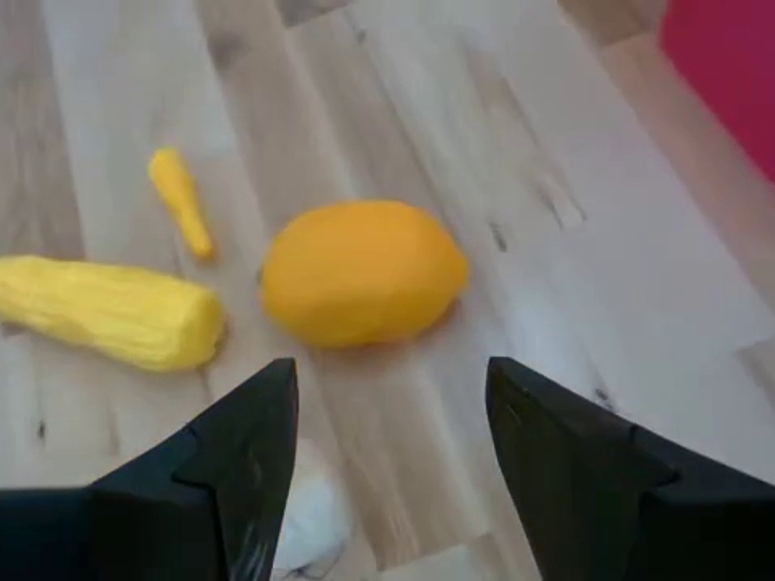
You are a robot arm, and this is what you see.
Q1. If you crop this photo from the bottom edge upward, is the yellow corn the last of the two to be cut away, compared with the white garlic?
A1. Yes

Q2. In a horizontally flipped print of this photo, which half, left or right, should you tell a friend to check for the yellow corn?
A2. Right

Q3. When adding a border on one side to centre the yellow corn, which side is left without a border, left or right?
A3. Right

